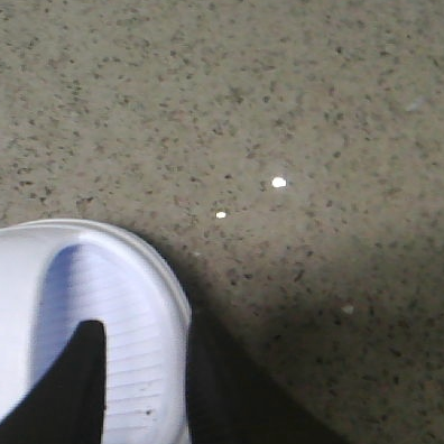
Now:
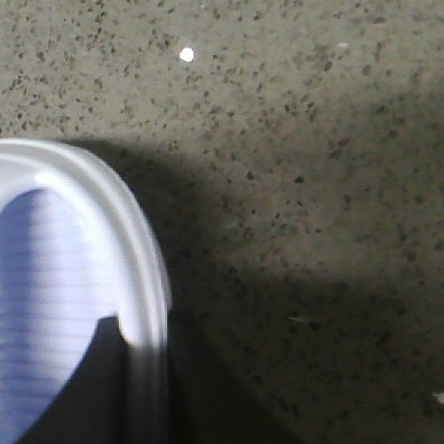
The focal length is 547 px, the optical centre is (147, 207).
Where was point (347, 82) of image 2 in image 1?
[252, 106]
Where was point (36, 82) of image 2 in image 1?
[27, 139]
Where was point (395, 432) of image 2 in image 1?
[317, 340]
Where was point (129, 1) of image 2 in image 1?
[94, 76]
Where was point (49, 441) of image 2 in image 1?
on the gripper
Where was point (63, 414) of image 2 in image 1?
on the gripper
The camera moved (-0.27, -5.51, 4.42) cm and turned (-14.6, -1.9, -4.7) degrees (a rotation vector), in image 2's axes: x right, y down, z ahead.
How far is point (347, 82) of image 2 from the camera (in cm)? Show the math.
Match in image 1: (252, 106)
Lens distortion: small
Corrected for the turn = (252, 106) rotated by (14.6, 1.9, 4.7) degrees = (295, -39)
Shift in y = -39 - 82 = -121 px
Pixels from centre = -39 - 207 = -246 px
Depth = (focal length × move down - pixels from centre × move ahead) / shift = (547 × (-5.51) - (-246) × 4.42) / (-121) = (-3013.97 - (-1087.32)) / (-121) = -1926.65 / (-121) = 15.9 cm
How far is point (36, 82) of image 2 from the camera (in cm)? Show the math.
Match in image 1: (27, 139)
Lens distortion: small
Corrected for the turn = (27, 139) rotated by (14.6, 1.9, 4.7) degrees = (51, -19)
Shift in y = -19 - 82 = -101 px
Pixels from centre = -19 - 207 = -226 px
Depth = (focal length × move down - pixels from centre × move ahead) / shift = (547 × (-5.51) - (-226) × 4.42) / (-101) = (-3013.97 - (-998.92)) / (-101) = -2015.05 / (-101) = 20.0 cm
